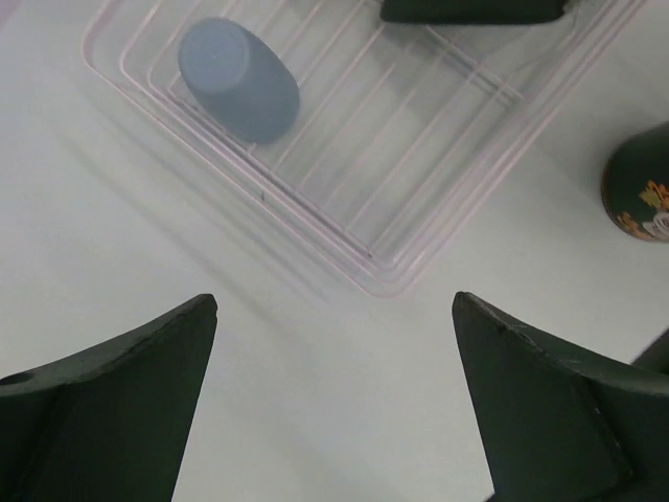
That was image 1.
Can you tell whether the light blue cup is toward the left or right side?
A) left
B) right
A
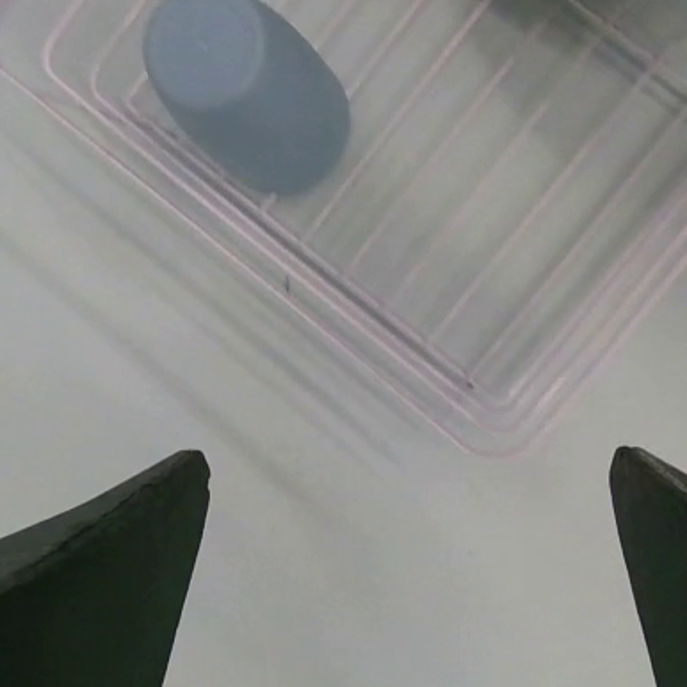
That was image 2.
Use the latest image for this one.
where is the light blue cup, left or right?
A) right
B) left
B
